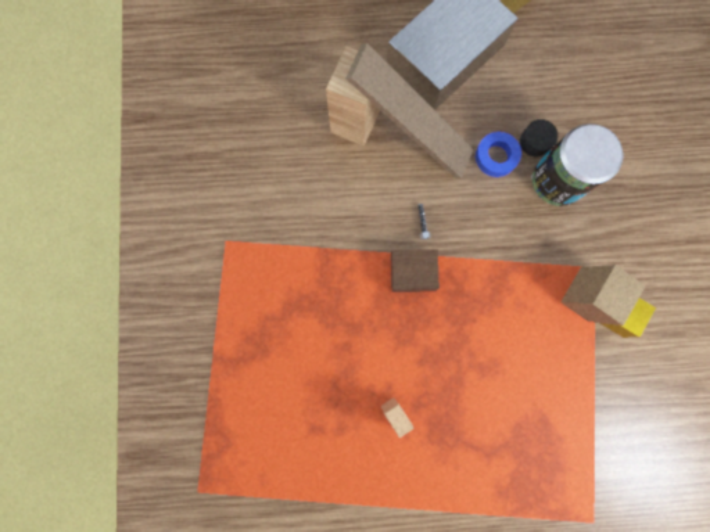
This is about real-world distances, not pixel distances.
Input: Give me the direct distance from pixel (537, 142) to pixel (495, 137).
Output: approx. 55mm
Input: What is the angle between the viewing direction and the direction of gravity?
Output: approx. 9°
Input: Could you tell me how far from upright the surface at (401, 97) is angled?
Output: approx. 47°
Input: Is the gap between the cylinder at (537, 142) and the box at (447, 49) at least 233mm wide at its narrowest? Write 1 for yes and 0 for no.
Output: 0
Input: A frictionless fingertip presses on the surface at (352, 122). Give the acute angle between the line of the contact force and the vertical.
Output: approx. 90°
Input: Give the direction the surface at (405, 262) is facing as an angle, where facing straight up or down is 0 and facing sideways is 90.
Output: approx. 0°
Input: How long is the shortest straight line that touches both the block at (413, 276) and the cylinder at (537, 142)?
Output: approx. 194mm
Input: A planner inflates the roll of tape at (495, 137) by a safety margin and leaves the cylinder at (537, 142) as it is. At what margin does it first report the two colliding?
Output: approx. 9mm
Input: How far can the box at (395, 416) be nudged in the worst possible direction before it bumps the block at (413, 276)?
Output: approx. 137mm
